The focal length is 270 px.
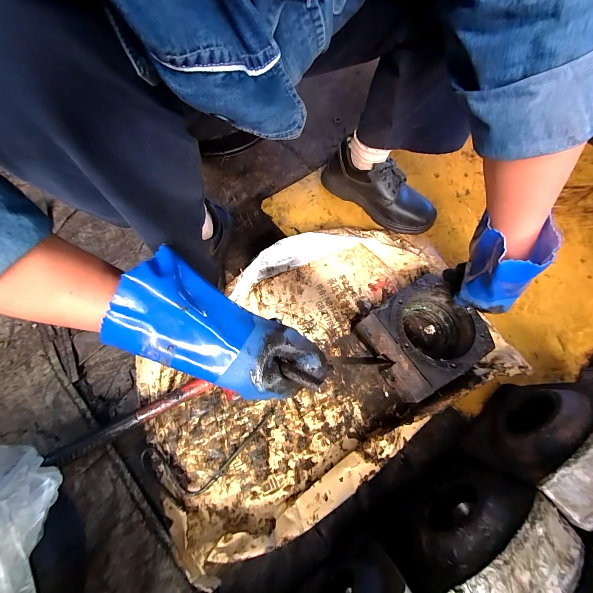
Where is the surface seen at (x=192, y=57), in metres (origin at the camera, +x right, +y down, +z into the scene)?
(-0.058, -0.134, 0.150)

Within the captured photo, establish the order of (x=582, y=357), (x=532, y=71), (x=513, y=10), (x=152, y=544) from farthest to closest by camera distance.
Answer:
1. (x=582, y=357)
2. (x=152, y=544)
3. (x=532, y=71)
4. (x=513, y=10)

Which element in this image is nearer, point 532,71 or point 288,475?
point 532,71

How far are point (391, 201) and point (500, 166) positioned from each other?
0.302m

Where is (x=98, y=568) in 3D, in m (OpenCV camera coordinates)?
(-0.288, 0.395, 0.387)

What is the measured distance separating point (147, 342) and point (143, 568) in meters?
0.396

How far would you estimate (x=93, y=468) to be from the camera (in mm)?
439

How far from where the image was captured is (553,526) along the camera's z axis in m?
0.268

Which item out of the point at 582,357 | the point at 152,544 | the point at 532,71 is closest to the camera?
the point at 532,71

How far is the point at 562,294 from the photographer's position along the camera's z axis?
0.545m

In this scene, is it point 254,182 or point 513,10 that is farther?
point 254,182

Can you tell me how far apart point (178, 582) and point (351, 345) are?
43.9 centimetres

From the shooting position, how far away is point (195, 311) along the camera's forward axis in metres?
0.240

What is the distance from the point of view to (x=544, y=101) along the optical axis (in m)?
0.199

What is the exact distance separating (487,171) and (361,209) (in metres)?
0.335

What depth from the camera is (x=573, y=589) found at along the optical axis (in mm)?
244

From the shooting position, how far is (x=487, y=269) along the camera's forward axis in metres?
0.343

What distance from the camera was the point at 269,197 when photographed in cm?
61.0

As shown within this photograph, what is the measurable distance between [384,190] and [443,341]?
321 millimetres

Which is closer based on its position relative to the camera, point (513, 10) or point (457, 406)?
point (513, 10)

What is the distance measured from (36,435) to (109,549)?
0.731 ft

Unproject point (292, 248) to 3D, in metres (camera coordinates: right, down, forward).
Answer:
(-0.008, -0.101, 0.563)

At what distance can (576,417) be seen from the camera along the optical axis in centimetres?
30.6
